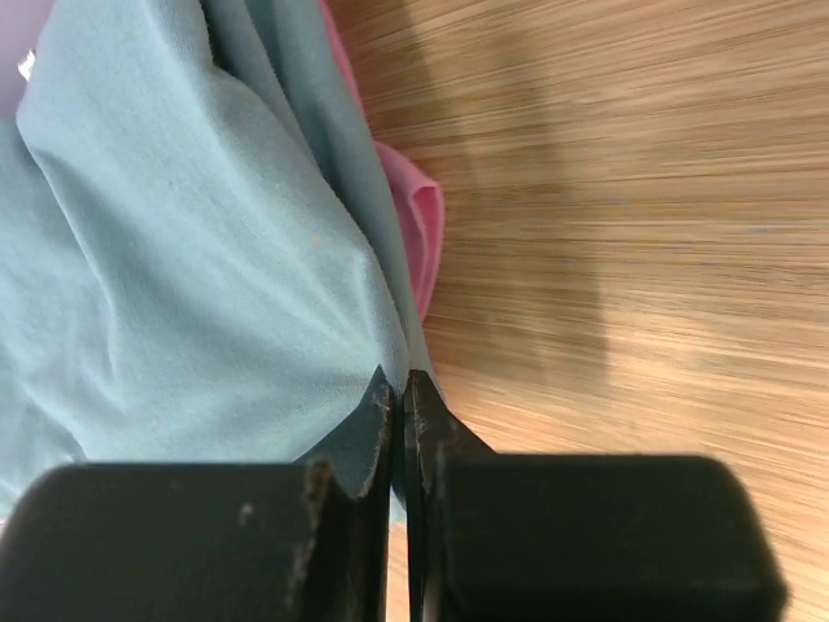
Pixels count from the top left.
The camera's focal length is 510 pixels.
What is the forward (approach-axis) distance from the jaw tips to the cloth at (209, 298)?
about 0.053 meters

Find the left/right offset of the cloth at (209, 298) relative to the tips of the gripper.
left: 0.078 meters

